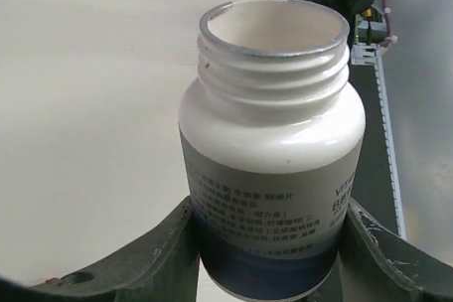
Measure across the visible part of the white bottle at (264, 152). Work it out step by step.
Actual size ≈ 9.5 cm
Endpoints: (234, 295), (297, 0)
Size in pixels = √((297 − 234)² + (295 − 0)²) = 302 px
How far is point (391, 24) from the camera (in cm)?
56.8
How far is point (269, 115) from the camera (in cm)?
9.1
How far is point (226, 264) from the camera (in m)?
0.122
